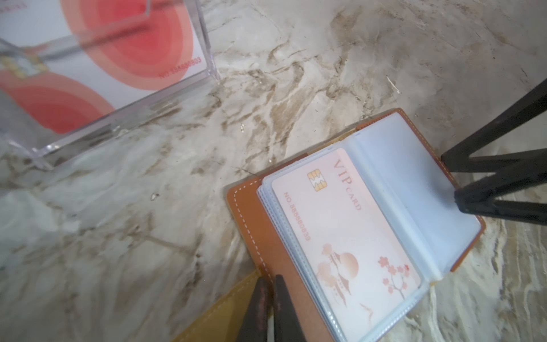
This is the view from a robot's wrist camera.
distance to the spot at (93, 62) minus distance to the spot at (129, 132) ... -2.1 centimetres
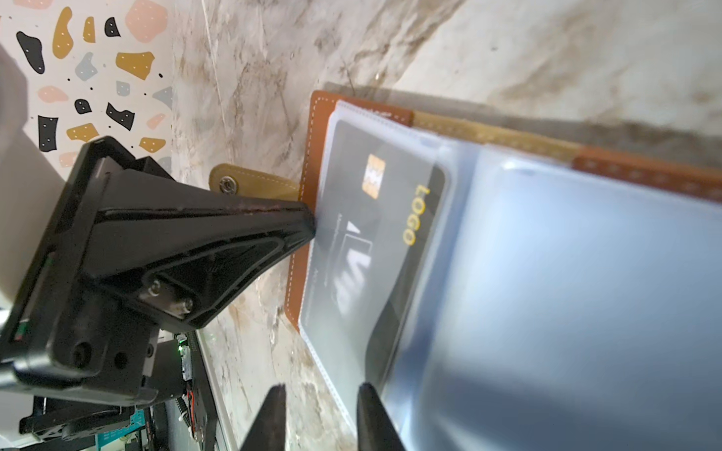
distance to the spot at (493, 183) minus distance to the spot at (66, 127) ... -38.9 centimetres
